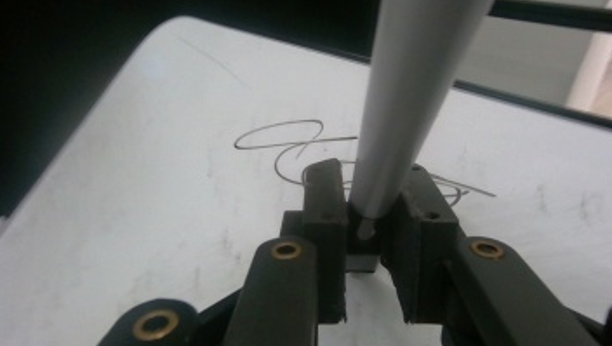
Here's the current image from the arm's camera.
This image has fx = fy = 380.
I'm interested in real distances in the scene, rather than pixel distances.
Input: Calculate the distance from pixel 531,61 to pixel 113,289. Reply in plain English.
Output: The distance of pixel 531,61 from pixel 113,289 is about 142.5 centimetres.
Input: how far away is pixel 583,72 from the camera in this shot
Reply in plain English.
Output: Pixel 583,72 appears at a camera distance of 119.3 centimetres.
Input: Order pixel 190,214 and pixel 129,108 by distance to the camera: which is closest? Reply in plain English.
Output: Between pixel 190,214 and pixel 129,108, the one that comes first in depth is pixel 190,214.
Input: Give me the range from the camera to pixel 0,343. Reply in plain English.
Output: As far as I can tell, pixel 0,343 is 19.0 centimetres from the camera.
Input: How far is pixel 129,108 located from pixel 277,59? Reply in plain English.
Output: The vector from pixel 129,108 to pixel 277,59 has a length of 9.7 centimetres.
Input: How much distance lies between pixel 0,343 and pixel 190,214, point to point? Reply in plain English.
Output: From pixel 0,343 to pixel 190,214 it is 11.6 centimetres.
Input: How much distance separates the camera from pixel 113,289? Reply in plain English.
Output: Pixel 113,289 is at a depth of 16.9 centimetres.
